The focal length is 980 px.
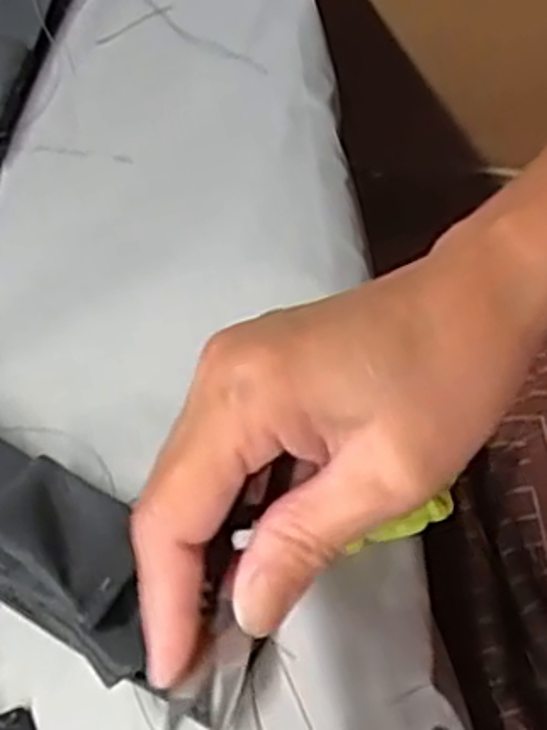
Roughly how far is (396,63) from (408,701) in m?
0.39

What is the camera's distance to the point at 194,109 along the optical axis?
423mm

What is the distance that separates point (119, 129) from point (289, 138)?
7.3cm

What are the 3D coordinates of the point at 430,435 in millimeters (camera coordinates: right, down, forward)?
(39, 17, 241)

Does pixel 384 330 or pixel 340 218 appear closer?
pixel 384 330

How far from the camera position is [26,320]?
384 mm

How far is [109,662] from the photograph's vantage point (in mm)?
308

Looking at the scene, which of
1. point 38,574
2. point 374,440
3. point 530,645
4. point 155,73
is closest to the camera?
point 374,440

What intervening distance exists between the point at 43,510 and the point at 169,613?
97 millimetres

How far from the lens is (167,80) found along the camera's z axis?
43.1 centimetres

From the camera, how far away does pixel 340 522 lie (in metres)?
0.24

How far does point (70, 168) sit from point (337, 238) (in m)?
0.12

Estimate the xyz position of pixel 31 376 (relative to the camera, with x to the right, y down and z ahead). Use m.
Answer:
(-0.093, 0.004, 0.376)

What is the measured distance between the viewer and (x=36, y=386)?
374 millimetres

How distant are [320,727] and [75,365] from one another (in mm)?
161

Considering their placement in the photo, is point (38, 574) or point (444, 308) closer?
point (444, 308)

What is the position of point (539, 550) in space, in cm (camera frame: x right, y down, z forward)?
(10.9, 7.7, 40.1)

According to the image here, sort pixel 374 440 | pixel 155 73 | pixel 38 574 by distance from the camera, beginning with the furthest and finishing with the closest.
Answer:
pixel 155 73
pixel 38 574
pixel 374 440

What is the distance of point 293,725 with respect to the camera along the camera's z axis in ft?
1.04

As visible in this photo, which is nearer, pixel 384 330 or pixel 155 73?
pixel 384 330

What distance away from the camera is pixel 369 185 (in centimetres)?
63.3

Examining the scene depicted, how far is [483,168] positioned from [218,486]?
0.45 m

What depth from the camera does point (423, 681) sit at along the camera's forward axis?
32.1 cm
